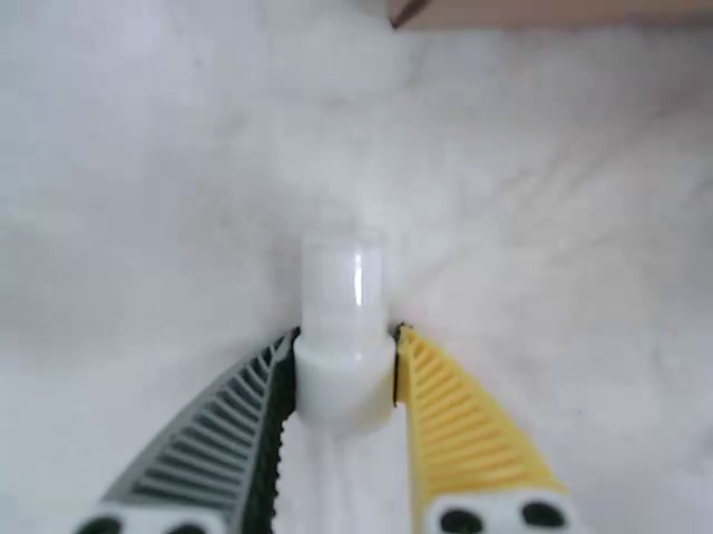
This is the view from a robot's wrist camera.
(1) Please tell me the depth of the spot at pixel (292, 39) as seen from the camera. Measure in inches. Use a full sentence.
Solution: The spot at pixel (292, 39) has a depth from the camera of 4.4in.
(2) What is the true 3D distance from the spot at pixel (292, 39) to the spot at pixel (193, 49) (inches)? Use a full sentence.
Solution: Going straight from the spot at pixel (292, 39) to the spot at pixel (193, 49) covers 0.9in.
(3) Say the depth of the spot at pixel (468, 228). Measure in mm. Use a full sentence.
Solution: From the viewpoint of this photo, the spot at pixel (468, 228) is 123mm away.
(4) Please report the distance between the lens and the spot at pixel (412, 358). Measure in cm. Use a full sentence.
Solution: The spot at pixel (412, 358) has a depth from the camera of 10.9cm.
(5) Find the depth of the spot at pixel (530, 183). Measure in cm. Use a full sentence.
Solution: The spot at pixel (530, 183) lies at roughly 12.1cm from the camera.
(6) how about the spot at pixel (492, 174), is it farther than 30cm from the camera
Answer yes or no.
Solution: No.
